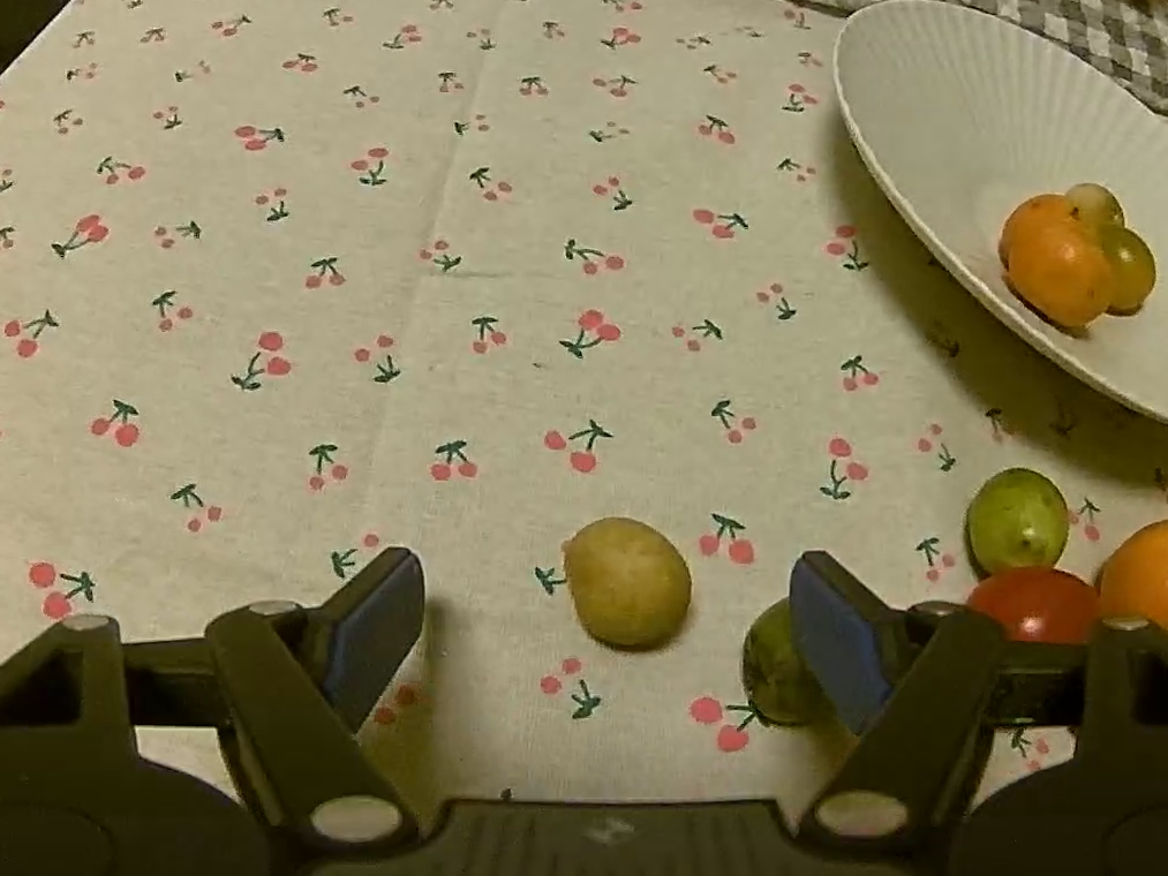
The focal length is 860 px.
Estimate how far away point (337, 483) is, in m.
0.189
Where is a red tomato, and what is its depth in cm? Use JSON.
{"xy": [1034, 604], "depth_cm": 16.6}
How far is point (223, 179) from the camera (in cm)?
23.9
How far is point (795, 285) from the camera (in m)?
0.257
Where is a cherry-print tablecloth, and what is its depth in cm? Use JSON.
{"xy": [276, 233], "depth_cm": 22.9}
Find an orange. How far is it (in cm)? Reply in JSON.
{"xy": [1161, 581], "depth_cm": 18.1}
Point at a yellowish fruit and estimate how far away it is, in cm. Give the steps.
Pixel: (624, 581)
Endpoints: (571, 600), (690, 567)
Size in the image = √((690 - 571)² + (600 - 567)²) = 123 px
Real size ≈ 2.5 cm
Depth = focal length · real size / size in the image = 860 · 2.5 / 123 = 17.5 cm
